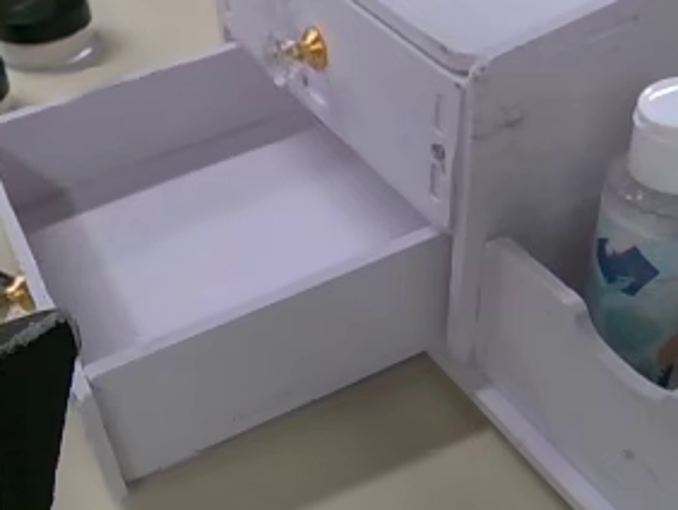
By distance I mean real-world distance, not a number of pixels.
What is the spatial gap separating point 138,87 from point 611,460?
0.220m

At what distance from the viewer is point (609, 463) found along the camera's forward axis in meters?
0.241

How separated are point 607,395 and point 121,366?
4.80 inches

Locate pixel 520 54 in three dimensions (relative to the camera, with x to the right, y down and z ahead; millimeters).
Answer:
(43, -47, 227)

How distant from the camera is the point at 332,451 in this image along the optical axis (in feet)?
0.919

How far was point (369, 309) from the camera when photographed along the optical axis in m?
0.278

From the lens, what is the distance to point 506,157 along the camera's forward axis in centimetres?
24.5

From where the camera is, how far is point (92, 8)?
0.503m

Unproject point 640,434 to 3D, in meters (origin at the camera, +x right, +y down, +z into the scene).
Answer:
(0.072, 0.043, 0.228)

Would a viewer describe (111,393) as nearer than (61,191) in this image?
Yes

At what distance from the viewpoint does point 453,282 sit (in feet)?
0.892

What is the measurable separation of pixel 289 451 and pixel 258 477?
0.013 meters

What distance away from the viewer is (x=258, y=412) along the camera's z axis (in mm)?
281

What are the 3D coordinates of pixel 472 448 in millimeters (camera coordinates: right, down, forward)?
(39, 57, 279)

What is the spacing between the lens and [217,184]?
1.219 feet

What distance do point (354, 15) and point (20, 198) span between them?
165 millimetres

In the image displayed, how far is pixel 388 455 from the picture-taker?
0.913 ft

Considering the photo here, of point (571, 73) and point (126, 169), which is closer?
point (571, 73)

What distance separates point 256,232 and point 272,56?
0.065 metres

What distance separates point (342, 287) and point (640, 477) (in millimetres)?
92

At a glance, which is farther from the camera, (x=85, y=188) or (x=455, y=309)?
(x=85, y=188)
